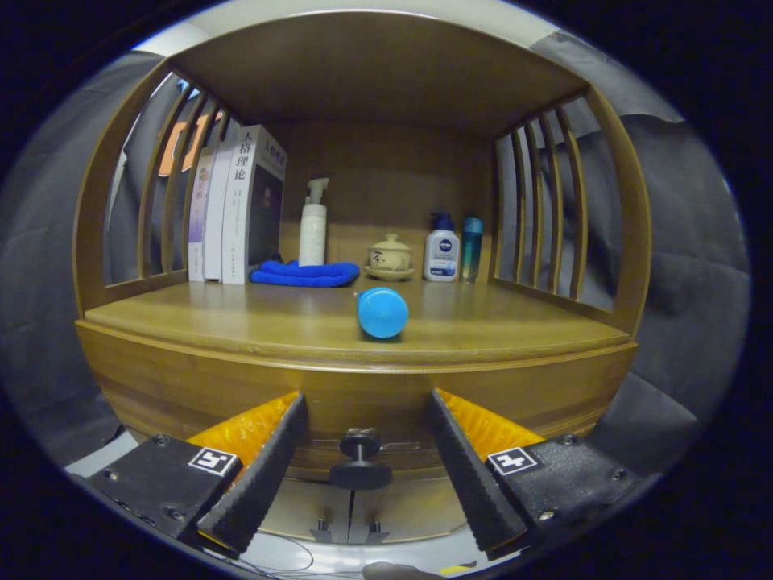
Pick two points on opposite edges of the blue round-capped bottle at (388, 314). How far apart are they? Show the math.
Real size ≈ 2.9 cm
Opposite edges: (357, 314), (408, 314)
Size in pixels = 408 - 357 = 51 px
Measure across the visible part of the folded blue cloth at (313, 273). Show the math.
Real size ≈ 14.9 cm
Opposite edges: (253, 271), (357, 276)
Size in pixels = sqrt((357 - 253)^2 + (276 - 271)^2) = 104 px
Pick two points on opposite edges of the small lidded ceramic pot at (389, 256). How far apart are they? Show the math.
Real size ≈ 7.3 cm
Opposite edges: (367, 259), (411, 255)
Size in pixels = sqrt((411 - 367)^2 + (259 - 255)^2) = 44 px
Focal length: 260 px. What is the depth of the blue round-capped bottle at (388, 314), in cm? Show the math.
Distance = focal length * real size / size in pixels = 260 * 2.9 / 51 = 14.8 cm
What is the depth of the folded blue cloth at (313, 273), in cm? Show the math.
Distance = focal length * real size / size in pixels = 260 * 14.9 / 104 = 37.2 cm
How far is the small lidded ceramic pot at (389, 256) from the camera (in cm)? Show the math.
Distance = focal length * real size / size in pixels = 260 * 7.3 / 44 = 43.1 cm
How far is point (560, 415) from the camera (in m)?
0.15
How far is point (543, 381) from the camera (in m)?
0.14
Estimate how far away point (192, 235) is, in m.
0.31
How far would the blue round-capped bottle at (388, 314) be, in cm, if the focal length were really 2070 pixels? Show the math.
Distance = focal length * real size / size in pixels = 2070 * 2.9 / 51 = 117.7 cm
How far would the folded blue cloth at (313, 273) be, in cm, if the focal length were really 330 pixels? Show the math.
Distance = focal length * real size / size in pixels = 330 * 14.9 / 104 = 47.3 cm
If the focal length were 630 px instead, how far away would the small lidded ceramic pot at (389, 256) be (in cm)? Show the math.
Distance = focal length * real size / size in pixels = 630 * 7.3 / 44 = 104.5 cm
